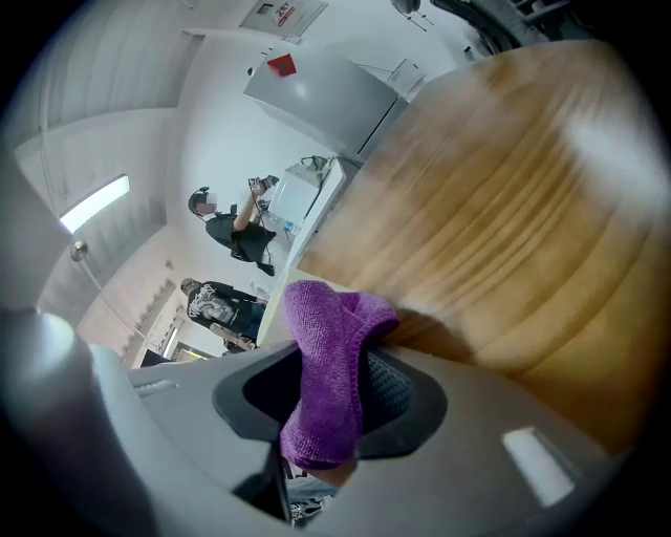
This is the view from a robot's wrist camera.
the surface at (276,312) camera depth: 5.5 inches.
camera range to the surface at (381,180): 10.9 inches.
the surface at (427,164) range from camera: 6.7 inches.
foreground pick, the surface at (260,140) vs the surface at (473,281): The surface at (473,281).
3D distance between the surface at (427,164) and the surface at (276,312): 9.9 inches.
